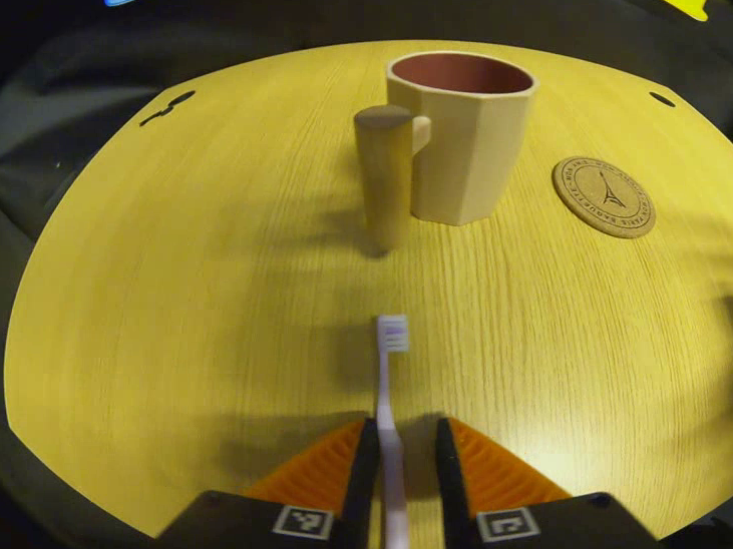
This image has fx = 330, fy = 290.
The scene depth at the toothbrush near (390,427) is 0.13 m.
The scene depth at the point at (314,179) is 0.23 m.
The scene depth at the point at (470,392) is 0.14 m.
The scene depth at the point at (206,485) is 0.13 m.
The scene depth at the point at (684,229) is 0.16 m.
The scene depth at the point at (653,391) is 0.12 m.
